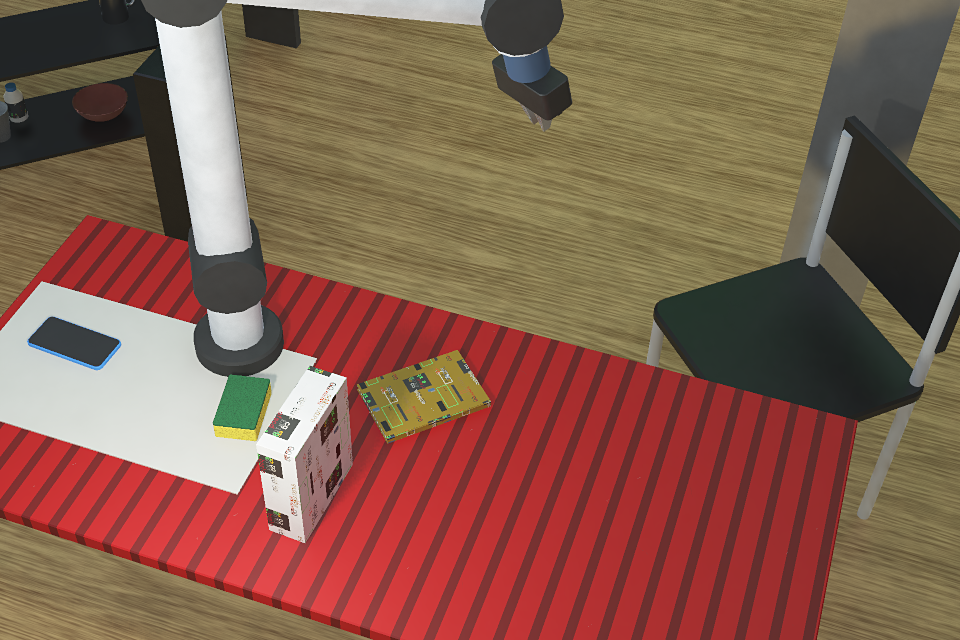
Input: Is the sponge at (242, 408) nearer than 4.4 metres to the camera or not?
Output: Yes
Input: Under 4.6 metres from the camera, the surface at (18, 501)?
Output: Yes
Input: Can you tell how far the phone at (74, 343) is from the camera, in m?
Output: Around 2.14 metres
Input: Depth of the box at (306, 453) from the viewer, in m?
Output: Around 1.79 metres
Input: Report the depth value at the book at (423, 396). Measure in m.
Output: Around 2.08 metres
Input: Quick one: depth of the surface at (533, 603), in m?
Output: Around 1.84 metres
Input: Tell me the distance between the camera and the surface at (297, 264). Measure in m.
Output: Around 3.53 metres
Input: How far from the camera would you say the surface at (231, 209) is, in m?
Output: Around 1.90 metres
